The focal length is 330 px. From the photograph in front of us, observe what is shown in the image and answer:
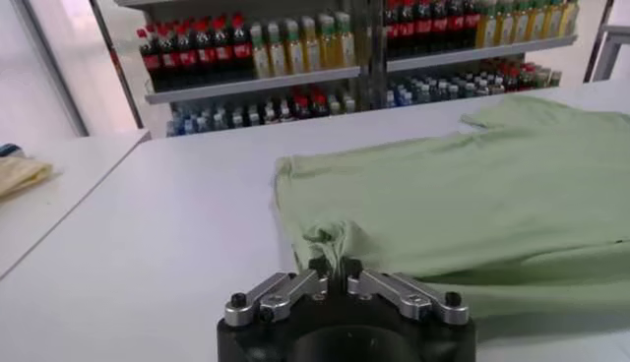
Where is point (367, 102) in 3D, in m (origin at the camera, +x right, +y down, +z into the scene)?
(0.225, -0.357, 1.390)

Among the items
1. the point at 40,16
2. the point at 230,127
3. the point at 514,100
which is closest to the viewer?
the point at 514,100

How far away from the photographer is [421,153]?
43.7cm

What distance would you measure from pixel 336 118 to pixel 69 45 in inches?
78.29

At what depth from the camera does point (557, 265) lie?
0.237 m

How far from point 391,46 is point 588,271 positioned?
1326mm

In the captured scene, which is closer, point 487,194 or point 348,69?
point 487,194

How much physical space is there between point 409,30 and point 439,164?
1157 millimetres

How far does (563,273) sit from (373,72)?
1.179 m

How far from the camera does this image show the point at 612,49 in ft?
4.147

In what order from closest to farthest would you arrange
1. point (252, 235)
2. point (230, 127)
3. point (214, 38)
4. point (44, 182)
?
point (252, 235) < point (44, 182) < point (214, 38) < point (230, 127)

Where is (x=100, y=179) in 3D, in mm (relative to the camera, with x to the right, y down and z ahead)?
(-325, -10, 489)

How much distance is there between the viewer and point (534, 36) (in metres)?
1.422

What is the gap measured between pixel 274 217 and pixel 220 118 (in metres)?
1.159

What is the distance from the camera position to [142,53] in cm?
125.7

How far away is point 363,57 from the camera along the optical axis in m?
1.319

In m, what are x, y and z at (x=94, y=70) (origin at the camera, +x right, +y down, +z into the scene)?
(-1.303, -0.686, 1.903)

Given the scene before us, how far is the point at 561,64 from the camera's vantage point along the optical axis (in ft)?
5.715

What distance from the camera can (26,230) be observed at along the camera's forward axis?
38.2cm

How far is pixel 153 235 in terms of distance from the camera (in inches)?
13.87

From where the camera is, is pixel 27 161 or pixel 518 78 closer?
pixel 27 161

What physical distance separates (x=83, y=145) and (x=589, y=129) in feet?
2.821

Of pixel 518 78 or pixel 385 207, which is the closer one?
pixel 385 207
